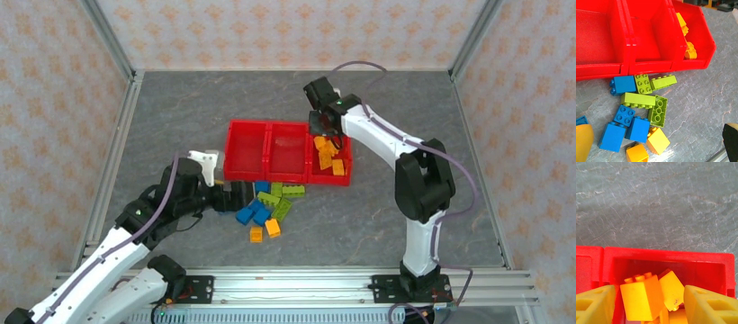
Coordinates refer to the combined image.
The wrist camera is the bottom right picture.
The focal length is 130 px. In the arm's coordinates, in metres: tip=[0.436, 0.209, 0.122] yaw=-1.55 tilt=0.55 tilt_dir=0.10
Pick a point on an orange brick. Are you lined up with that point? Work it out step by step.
Orange brick: at (641, 297)
Going straight down, the gripper lands at: (652, 279)
Offset right in the image ≈ -0.009 m
Offset up in the image ≈ -0.016 m
Image right, in the arm's axes = (cos(yaw), sin(yaw)) = (cos(-1.55), sin(-1.55)) = (0.021, -1.000)
Image up, in the arm's axes = (-sin(yaw), cos(yaw)) = (1.000, 0.021)
Move = offset right × image right + offset up × image up = -0.009 × (0.021, -1.000) + (-0.016) × (1.000, 0.021) = (-0.016, 0.009) m
Goal = tip + move = (0.436, 0.209) + (-0.016, 0.009) = (0.420, 0.218) m
Distance to move = √((-0.016)² + 0.009²) = 0.018 m
Lined up (within 0.02 m)? 0.018 < 0.02, so yes
